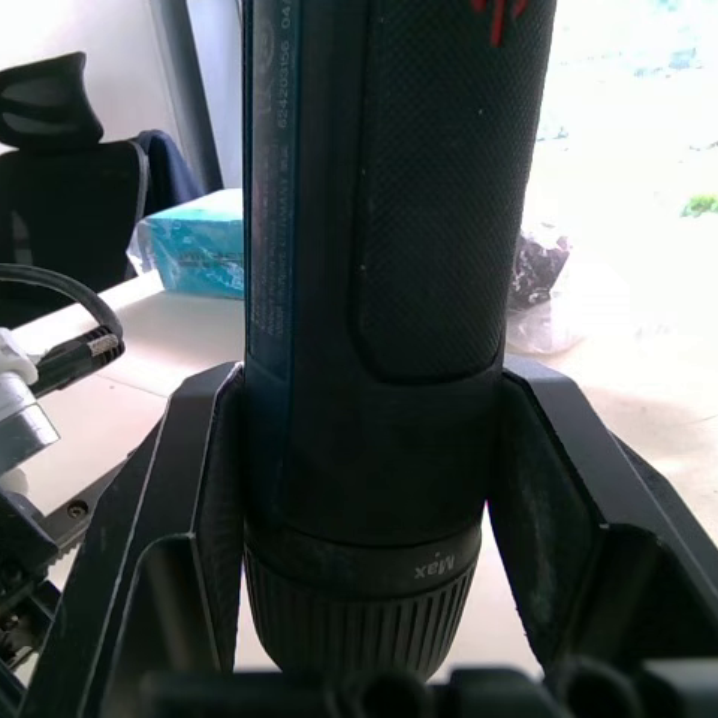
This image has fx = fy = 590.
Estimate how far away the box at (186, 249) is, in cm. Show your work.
Actual size ≈ 10.2 cm
Edge pixels: (186, 204), (186, 292)
Size in pixels = 292 - 204 = 88 px
Depth = focal length · actual size / size in pixels = 590 · 10.2 / 88 = 68.4 cm
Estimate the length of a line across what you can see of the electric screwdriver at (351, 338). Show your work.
Actual size ≈ 3.3 cm
Edge pixels: (247, 338), (503, 338)
Size in pixels = 503 - 247 = 256 px
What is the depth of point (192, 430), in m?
0.073
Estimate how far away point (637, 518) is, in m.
0.059
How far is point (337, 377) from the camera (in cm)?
7.1
